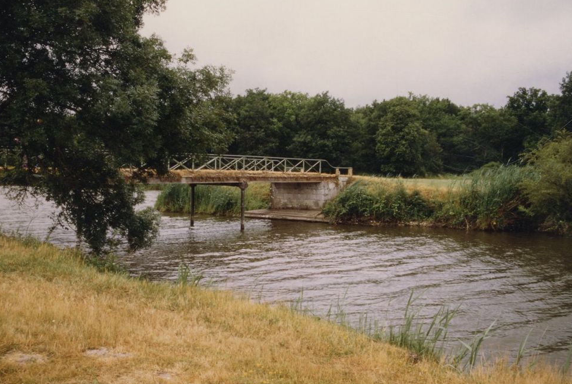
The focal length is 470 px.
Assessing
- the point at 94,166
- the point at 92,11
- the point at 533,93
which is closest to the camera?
the point at 92,11

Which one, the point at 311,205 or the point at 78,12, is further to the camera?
the point at 311,205

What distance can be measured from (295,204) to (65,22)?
31420 mm

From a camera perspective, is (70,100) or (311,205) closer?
(70,100)

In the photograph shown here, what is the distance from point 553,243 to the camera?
87.6 ft

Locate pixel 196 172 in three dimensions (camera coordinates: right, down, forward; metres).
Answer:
(-5.21, -1.14, 27.43)

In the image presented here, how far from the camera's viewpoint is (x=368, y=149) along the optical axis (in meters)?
62.0

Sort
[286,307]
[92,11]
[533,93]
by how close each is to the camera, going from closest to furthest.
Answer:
[286,307]
[92,11]
[533,93]

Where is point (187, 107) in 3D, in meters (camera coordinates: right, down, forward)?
(-3.33, -2.86, 15.84)

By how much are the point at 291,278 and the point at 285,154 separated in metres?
49.5

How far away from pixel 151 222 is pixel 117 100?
692 cm

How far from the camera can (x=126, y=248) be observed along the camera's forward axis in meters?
21.9

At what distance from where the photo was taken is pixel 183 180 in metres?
26.4

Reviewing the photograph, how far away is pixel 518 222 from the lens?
32069mm

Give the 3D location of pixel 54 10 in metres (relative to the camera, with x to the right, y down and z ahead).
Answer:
(-6.39, -4.99, 12.91)

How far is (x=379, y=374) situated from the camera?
20.8ft

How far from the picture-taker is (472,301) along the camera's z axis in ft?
47.9

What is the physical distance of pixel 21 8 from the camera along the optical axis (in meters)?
12.9

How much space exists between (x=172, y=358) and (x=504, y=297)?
40.4 feet

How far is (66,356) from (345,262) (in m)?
15.8

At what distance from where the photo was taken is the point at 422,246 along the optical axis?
25.5 meters

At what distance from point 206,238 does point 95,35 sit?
609 inches

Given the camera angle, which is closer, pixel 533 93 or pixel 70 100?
pixel 70 100
